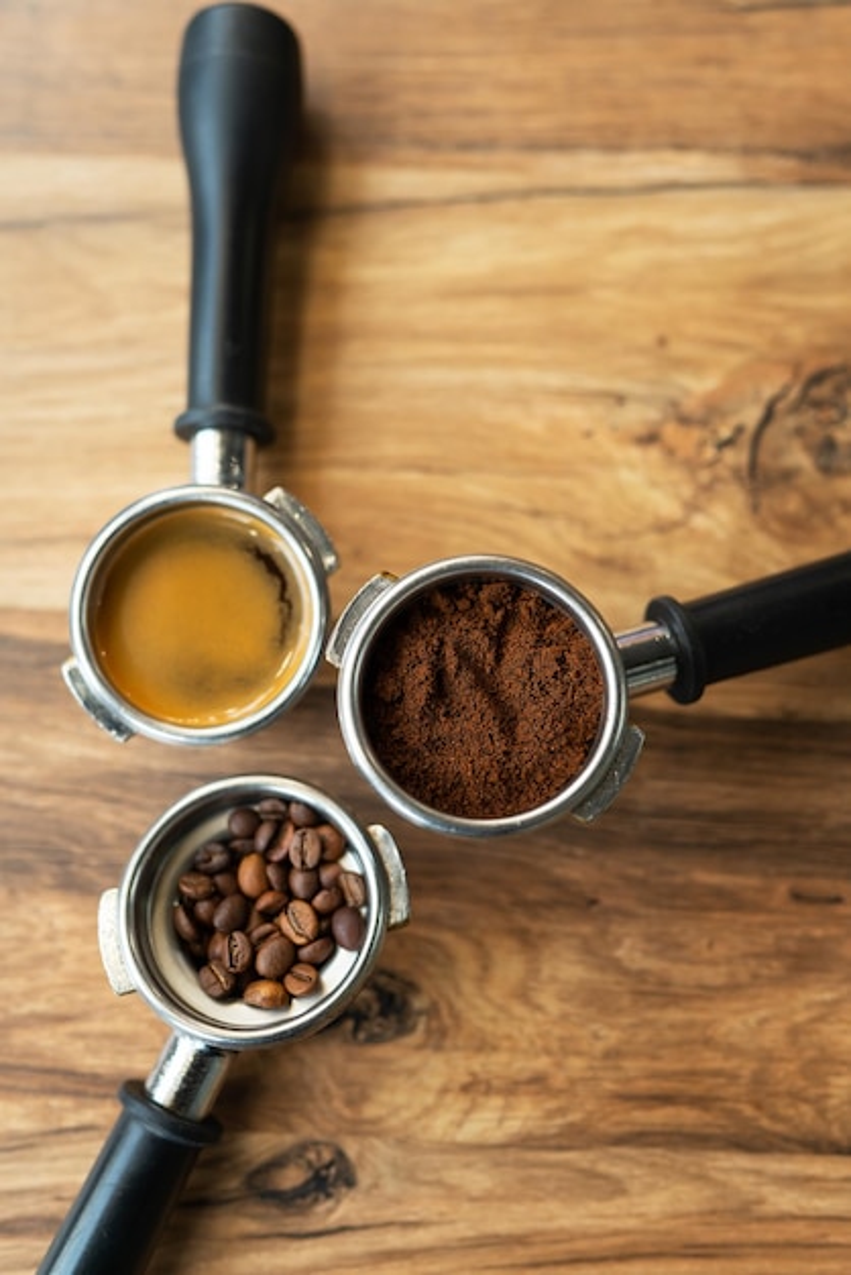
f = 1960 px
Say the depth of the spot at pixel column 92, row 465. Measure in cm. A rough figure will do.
52 cm or so.
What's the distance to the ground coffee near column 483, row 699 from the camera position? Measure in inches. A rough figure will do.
Roughly 18 in from the viewpoint.
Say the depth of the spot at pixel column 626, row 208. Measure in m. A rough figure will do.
It's roughly 0.53 m from the lens.
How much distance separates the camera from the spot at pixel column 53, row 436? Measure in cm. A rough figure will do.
52 cm or so.
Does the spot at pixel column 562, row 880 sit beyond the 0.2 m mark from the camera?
yes
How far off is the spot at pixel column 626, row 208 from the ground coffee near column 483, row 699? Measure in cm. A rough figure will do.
The distance is about 16 cm.
